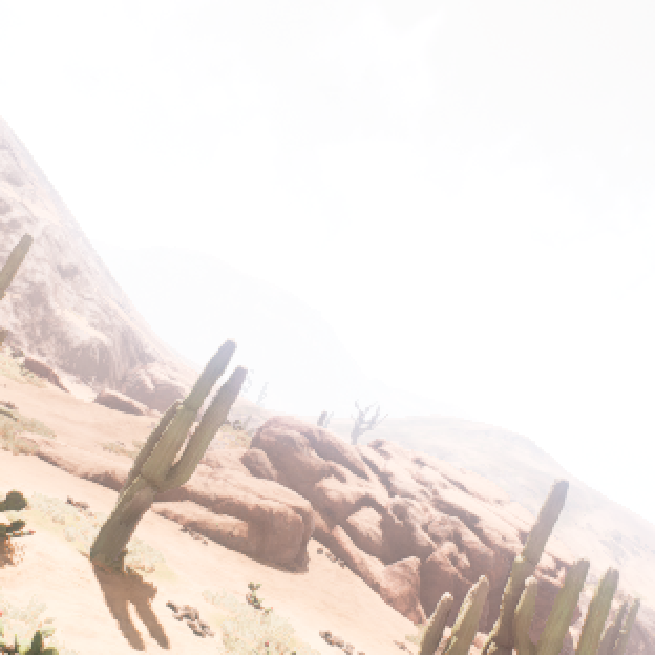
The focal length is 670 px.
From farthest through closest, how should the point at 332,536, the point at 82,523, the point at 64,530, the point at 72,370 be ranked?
the point at 72,370
the point at 332,536
the point at 82,523
the point at 64,530

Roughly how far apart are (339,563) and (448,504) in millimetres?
4699

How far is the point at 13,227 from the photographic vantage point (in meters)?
45.4

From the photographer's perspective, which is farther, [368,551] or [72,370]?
[72,370]

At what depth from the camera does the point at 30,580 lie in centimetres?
751

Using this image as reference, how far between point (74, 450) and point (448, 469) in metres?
15.2

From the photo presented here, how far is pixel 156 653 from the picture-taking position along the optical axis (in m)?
7.45

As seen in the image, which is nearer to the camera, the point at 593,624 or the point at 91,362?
the point at 593,624

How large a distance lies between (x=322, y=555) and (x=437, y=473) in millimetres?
7546

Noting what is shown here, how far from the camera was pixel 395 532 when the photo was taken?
815 inches

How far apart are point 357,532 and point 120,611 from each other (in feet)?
42.3

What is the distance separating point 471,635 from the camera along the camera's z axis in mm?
8335

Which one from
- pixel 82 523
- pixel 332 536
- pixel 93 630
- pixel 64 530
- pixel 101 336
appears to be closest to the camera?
pixel 93 630

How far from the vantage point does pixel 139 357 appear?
57.1 metres

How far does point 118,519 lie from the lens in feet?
31.1

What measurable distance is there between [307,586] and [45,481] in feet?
21.0

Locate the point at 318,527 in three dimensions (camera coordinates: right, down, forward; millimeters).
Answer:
(-285, 5896, 20144)

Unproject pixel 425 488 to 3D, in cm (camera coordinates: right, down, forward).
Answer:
(330, 540, 2304)

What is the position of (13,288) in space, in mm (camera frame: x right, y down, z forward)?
(-20084, -2533, 42769)

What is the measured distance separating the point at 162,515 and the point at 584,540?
6462 centimetres

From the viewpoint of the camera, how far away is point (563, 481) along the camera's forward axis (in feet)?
31.0

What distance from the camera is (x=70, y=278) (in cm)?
5054

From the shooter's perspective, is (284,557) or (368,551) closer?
(284,557)
